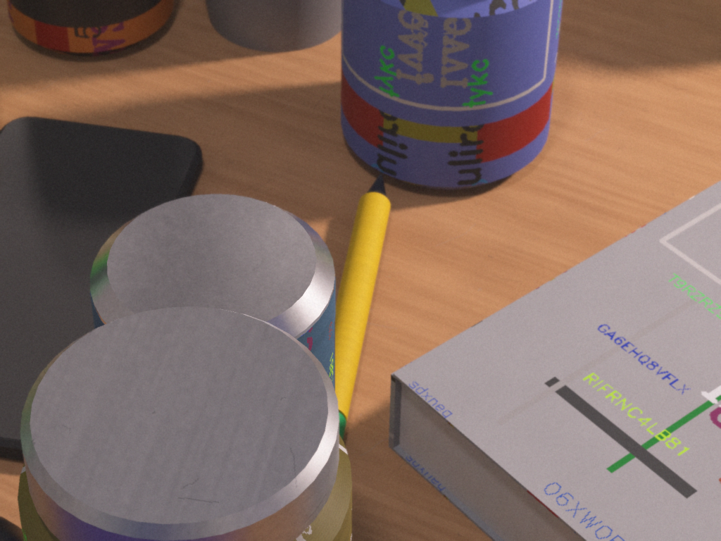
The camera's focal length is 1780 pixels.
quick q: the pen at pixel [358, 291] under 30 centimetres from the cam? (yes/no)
No.

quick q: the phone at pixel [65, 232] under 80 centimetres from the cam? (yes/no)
Yes.

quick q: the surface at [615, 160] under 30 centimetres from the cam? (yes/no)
No.

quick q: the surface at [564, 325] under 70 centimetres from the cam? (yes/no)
Yes.

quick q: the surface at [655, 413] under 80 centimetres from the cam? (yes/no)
Yes.

